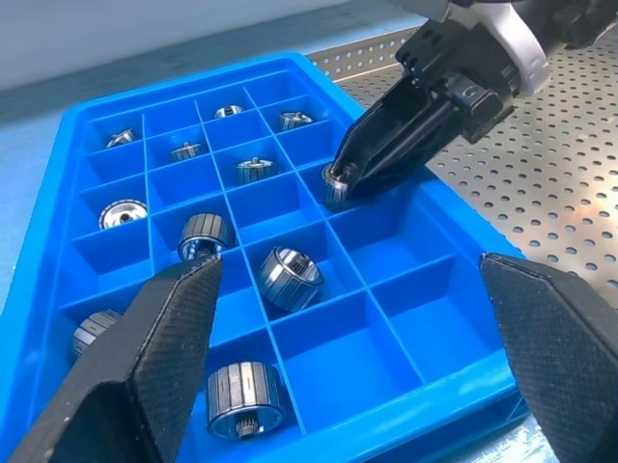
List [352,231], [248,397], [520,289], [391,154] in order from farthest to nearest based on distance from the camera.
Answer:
[352,231], [391,154], [248,397], [520,289]

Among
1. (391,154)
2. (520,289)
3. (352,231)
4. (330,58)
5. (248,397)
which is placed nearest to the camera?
(520,289)

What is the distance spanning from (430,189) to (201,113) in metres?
0.253

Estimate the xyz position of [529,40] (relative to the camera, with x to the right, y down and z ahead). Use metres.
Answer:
(0.096, -0.084, 0.164)

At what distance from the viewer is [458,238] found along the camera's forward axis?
0.188m

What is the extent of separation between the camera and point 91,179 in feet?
0.997

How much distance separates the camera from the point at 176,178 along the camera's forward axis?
0.291 meters

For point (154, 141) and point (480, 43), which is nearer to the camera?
point (480, 43)

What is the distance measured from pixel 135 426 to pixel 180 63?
58.5cm

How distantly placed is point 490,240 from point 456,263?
0.025 m

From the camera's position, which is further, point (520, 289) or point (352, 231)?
point (352, 231)

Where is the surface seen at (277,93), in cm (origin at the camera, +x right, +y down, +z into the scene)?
(-3.1, -14.2, 38.5)

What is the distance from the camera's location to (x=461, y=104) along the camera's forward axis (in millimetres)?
172

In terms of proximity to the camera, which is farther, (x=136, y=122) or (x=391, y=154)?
(x=136, y=122)

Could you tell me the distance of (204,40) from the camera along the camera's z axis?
1.978 feet

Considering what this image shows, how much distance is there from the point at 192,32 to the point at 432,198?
0.566 m

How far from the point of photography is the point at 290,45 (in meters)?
0.544

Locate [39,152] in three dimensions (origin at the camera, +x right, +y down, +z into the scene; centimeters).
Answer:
(-29.0, -8.7, 40.7)

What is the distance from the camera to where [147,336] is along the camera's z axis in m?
0.065

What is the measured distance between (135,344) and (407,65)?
18.5 cm

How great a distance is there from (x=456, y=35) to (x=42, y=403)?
0.800 ft

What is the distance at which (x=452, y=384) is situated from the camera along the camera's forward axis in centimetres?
13.1

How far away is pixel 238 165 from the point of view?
290mm
